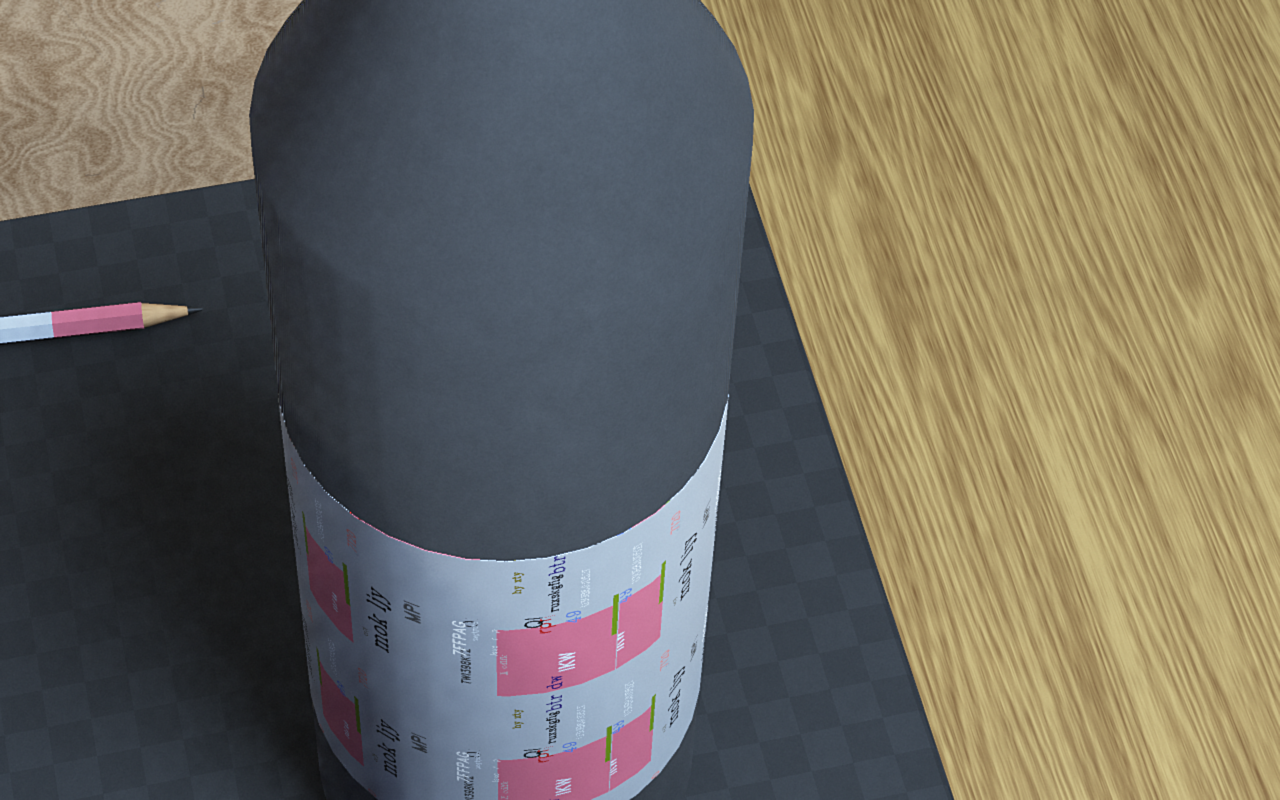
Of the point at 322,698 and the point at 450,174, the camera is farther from the point at 322,698.
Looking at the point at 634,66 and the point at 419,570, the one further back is the point at 419,570.
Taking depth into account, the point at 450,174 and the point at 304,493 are 116 mm apart.
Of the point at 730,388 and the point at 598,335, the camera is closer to the point at 598,335.
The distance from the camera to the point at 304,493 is 604 mm.
